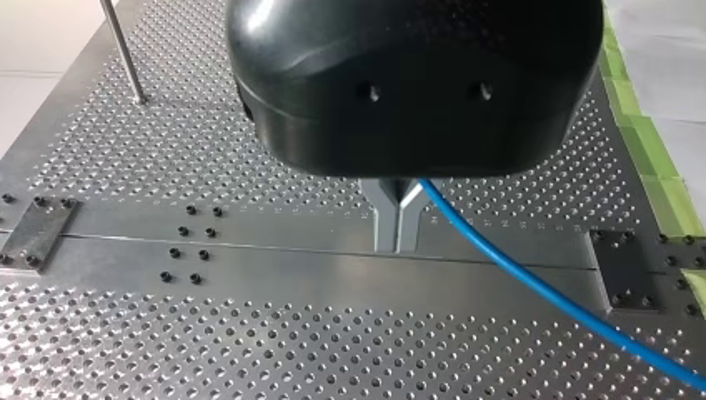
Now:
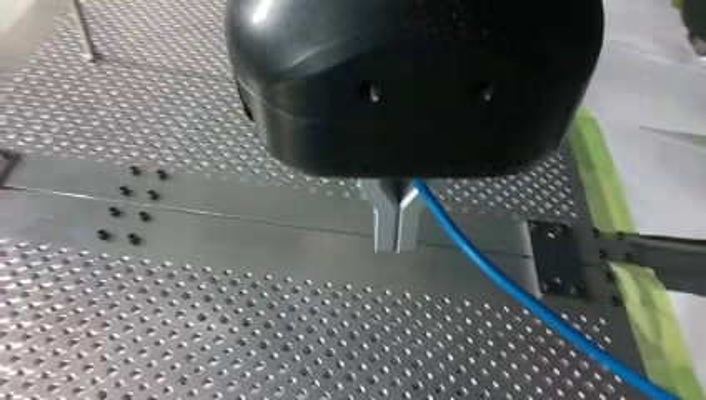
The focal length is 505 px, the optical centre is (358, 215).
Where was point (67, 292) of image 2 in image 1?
[136, 338]
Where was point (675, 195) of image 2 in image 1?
out of view
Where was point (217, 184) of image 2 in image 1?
[270, 217]
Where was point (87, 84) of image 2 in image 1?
[137, 126]
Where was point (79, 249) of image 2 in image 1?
[143, 293]
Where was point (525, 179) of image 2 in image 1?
[582, 187]
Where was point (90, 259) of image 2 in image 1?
[155, 302]
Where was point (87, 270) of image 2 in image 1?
[153, 314]
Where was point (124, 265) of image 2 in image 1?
[188, 306]
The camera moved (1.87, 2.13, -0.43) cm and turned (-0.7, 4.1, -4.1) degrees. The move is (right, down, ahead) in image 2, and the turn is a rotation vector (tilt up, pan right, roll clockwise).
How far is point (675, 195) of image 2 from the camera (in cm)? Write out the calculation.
In image 1: out of view, so can't triangulate
Estimated depth ≈ 64.4 cm
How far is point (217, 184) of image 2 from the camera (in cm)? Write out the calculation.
In image 1: (270, 217)
Lens distortion: small
Without the rotation = (270, 217) rotated by (0.7, -4.1, 4.1) degrees = (233, 203)
Parallax in y = 203 - 184 = 19 px
Pixels from centre = 203 - 215 = -12 px
Depth = (focal length · move down - pixels from centre · move ahead) / parallax = (505 · 2.13 - (-12) · (-0.43)) / 19 = (1075.65 - 5.16) / 19 = 1070.49 / 19 = 56.3 cm
